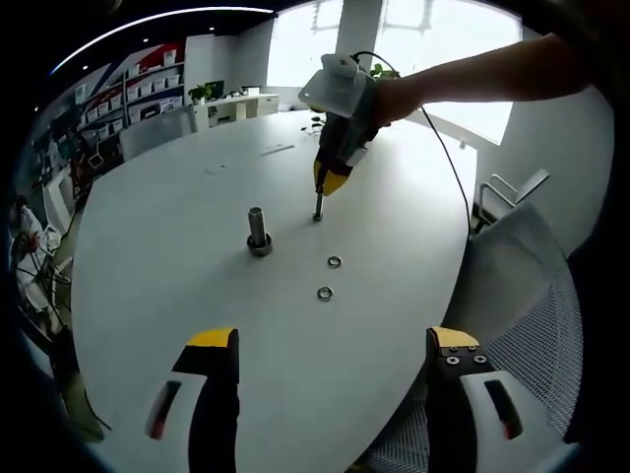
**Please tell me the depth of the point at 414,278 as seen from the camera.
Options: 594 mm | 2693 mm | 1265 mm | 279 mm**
279 mm

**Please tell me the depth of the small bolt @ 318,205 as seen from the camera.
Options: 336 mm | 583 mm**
336 mm

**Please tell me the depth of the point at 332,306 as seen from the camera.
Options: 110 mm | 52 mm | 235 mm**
235 mm

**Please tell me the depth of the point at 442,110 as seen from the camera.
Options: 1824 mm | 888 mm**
1824 mm

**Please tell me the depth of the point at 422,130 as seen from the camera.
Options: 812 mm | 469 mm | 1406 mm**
1406 mm

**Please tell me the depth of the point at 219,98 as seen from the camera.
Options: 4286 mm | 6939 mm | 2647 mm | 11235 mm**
2647 mm

